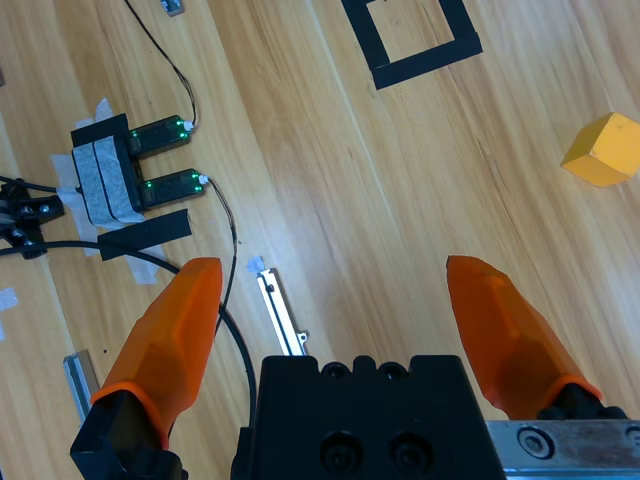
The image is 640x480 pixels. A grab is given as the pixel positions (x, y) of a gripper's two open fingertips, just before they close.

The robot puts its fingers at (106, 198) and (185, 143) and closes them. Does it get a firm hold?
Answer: No

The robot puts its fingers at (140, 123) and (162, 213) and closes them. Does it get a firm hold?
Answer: Yes

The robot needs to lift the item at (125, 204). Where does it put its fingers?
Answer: [[133, 125], [157, 217]]

